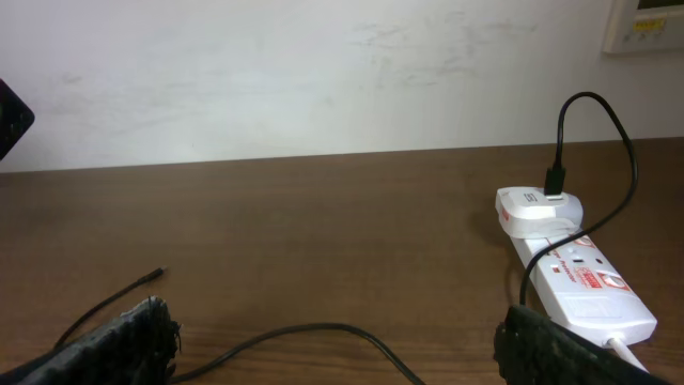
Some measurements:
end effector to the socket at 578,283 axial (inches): 6.1
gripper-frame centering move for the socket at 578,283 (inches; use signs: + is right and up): [7.7, -4.5]
